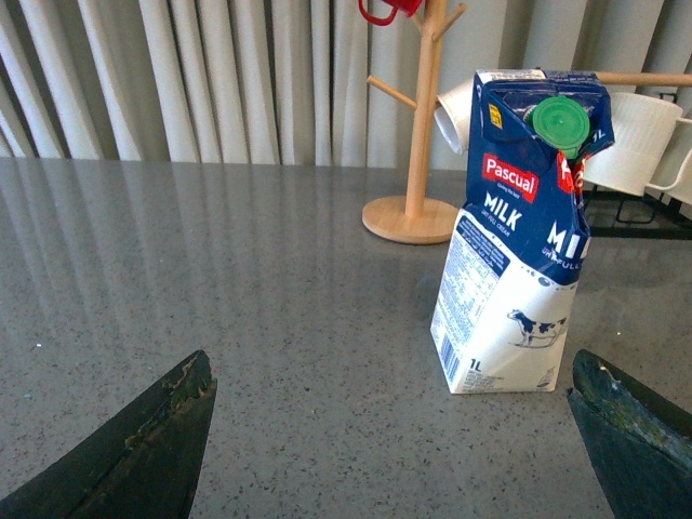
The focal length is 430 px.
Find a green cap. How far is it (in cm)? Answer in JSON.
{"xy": [558, 119], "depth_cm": 22.2}
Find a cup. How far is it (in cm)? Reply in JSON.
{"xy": [644, 119], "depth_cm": 44.7}
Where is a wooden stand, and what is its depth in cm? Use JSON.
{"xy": [412, 218], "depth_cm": 53.0}
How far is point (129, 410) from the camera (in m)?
0.076
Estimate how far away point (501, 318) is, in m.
0.256
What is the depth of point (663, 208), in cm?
57.9
